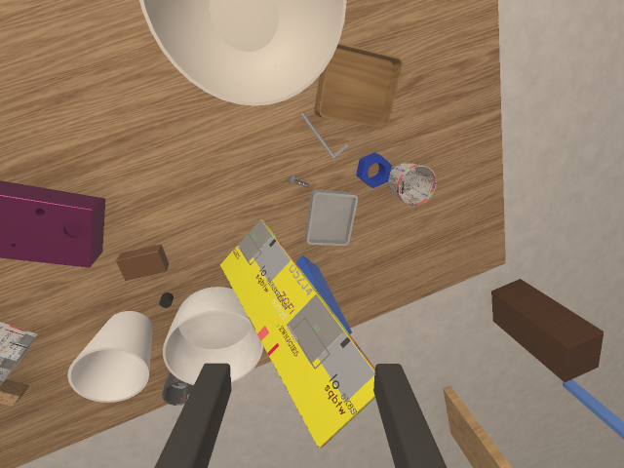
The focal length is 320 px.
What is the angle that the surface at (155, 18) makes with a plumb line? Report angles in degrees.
14°
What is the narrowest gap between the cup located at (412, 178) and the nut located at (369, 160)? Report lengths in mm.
6 millimetres
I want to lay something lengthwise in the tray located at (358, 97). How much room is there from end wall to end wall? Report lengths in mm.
86 millimetres
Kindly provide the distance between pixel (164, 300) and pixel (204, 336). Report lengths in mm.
88 millimetres
